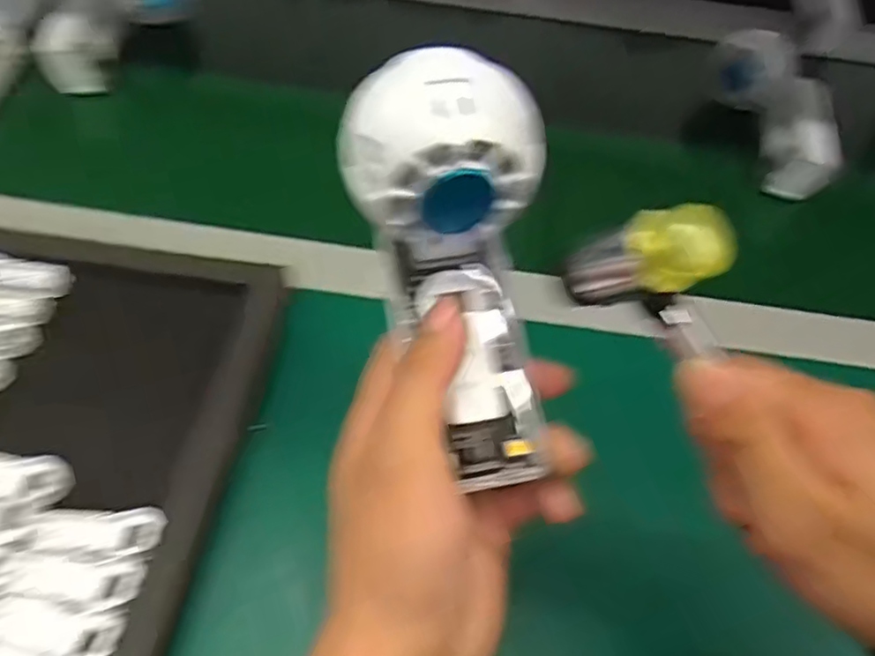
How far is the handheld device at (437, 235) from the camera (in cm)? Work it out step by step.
Opposite edges: (460, 47), (465, 493)
True size: about 15.9 cm
Size in the image = sqrt((465 - 460)^2 + (493 - 47)^2) = 446 px
Focal length: about 700 px
Depth = focal length * true size / size in the image = 700 * 15.9 / 446 = 25.0 cm
